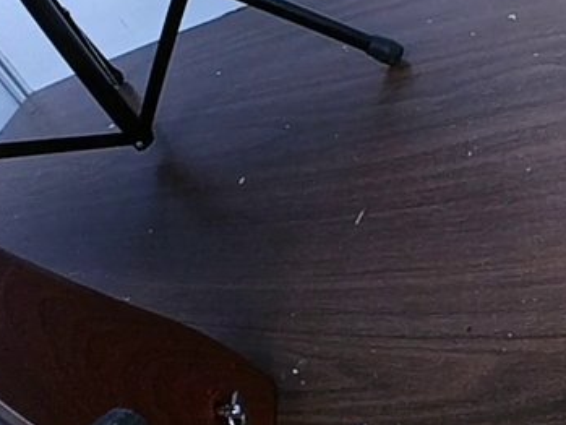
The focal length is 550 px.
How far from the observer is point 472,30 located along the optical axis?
0.363m

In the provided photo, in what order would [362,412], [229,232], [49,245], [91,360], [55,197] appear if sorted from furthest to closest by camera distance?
[55,197]
[49,245]
[229,232]
[362,412]
[91,360]

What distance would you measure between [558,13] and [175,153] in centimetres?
31.8

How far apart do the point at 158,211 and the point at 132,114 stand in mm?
90

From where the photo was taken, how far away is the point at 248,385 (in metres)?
0.247

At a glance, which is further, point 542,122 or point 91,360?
point 542,122

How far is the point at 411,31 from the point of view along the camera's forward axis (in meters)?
0.400

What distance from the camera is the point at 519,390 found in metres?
0.195

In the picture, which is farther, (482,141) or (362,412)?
(482,141)

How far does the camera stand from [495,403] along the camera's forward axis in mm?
198

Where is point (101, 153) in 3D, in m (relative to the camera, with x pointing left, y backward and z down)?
(0.184, -0.534, -0.056)

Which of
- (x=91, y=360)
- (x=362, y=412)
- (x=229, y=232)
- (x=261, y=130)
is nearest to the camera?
(x=91, y=360)

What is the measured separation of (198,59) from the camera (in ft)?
1.872

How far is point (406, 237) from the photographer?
10.83 inches

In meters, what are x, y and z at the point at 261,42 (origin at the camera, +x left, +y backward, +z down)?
(0.023, -0.517, -0.163)

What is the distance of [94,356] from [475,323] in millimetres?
157

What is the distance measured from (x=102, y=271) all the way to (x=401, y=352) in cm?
24.6

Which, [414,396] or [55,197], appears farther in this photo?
[55,197]

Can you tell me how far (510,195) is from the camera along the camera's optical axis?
0.257 m

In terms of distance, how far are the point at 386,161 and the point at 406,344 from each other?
0.122m

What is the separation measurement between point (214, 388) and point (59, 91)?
664 mm

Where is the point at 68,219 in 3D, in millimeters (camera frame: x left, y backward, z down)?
(195, -477, 10)

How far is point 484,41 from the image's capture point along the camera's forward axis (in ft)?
1.140
